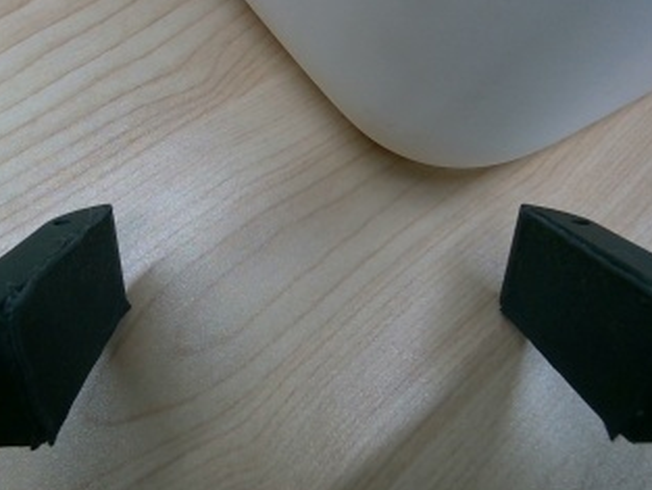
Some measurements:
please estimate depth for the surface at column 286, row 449 Depth: 4.6in.
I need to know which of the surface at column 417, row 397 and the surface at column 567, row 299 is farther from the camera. My answer is the surface at column 417, row 397.
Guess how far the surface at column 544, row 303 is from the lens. Roughly 3.8in from the viewpoint.
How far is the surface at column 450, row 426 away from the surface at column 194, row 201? The distance is about 3.8in.
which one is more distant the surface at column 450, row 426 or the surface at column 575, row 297 It's the surface at column 450, row 426.
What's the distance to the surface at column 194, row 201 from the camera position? 5.3in.
